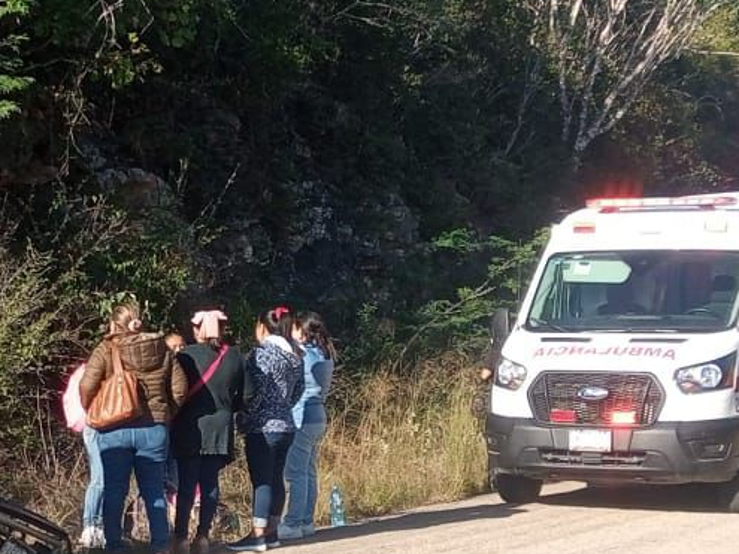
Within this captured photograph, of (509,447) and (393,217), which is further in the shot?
(393,217)

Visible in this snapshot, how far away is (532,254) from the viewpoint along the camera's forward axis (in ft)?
65.2

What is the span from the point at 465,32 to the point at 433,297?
543cm

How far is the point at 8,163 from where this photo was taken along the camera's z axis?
14774 mm

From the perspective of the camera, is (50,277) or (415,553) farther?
(50,277)

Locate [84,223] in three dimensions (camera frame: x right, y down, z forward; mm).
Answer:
(-2790, -532, 14909)

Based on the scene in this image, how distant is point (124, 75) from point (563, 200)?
484 inches

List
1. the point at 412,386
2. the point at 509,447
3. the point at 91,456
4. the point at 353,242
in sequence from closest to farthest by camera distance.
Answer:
the point at 91,456 < the point at 509,447 < the point at 412,386 < the point at 353,242

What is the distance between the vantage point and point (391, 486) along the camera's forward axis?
13833 millimetres

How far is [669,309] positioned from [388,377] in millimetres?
3869

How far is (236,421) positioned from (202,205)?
6.87m

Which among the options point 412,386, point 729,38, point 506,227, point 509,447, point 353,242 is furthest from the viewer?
point 729,38

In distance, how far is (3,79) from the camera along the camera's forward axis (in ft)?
43.6

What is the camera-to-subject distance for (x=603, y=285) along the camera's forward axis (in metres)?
14.2

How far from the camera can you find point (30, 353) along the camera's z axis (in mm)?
12783

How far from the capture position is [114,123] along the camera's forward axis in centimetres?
1662

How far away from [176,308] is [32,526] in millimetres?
5774

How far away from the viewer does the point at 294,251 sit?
63.2 feet

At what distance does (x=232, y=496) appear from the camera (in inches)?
513

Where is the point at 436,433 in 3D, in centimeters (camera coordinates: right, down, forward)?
(67, 158, 1547)

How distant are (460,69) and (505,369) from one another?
11.2 metres

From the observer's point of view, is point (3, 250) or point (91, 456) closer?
point (91, 456)

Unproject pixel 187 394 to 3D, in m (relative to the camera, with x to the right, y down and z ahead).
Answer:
(-1.26, 0.81, 10.52)
